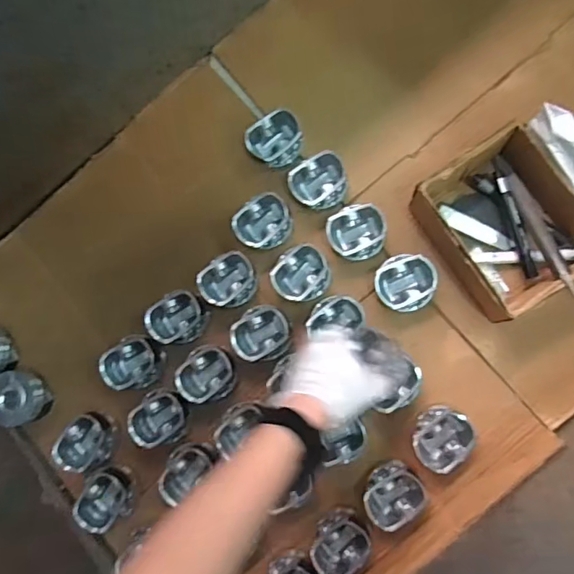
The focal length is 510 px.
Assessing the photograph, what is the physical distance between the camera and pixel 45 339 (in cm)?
73.9

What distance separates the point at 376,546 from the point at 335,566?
6.4 centimetres

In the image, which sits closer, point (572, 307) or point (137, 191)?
point (572, 307)

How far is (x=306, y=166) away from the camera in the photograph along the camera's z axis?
0.678 meters

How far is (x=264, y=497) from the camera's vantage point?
0.376m

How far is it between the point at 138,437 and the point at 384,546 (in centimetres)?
35.8

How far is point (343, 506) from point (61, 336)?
46.8cm

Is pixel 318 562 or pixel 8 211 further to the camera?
pixel 8 211

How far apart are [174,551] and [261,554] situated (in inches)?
16.83

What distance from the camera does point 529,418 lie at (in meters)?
0.662

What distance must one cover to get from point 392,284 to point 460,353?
0.426ft

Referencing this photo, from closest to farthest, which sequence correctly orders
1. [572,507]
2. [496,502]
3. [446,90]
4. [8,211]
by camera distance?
[572,507] < [496,502] < [446,90] < [8,211]

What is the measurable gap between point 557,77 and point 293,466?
608 mm

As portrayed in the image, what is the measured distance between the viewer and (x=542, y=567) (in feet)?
1.494

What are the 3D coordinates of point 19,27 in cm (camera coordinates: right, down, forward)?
(-27.4, -26.6, 51.9)

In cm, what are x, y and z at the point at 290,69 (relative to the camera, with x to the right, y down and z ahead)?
(0.6, -31.6, 73.8)

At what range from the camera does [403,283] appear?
2.258 ft

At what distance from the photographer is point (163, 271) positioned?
2.491 ft

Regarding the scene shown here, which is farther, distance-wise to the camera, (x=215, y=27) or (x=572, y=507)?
(x=215, y=27)

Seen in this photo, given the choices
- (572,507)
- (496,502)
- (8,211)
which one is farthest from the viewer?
(8,211)

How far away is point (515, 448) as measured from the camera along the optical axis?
0.642 meters

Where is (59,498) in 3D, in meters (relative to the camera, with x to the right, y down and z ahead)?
(-0.329, 0.306, 0.735)

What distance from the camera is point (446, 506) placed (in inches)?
25.33
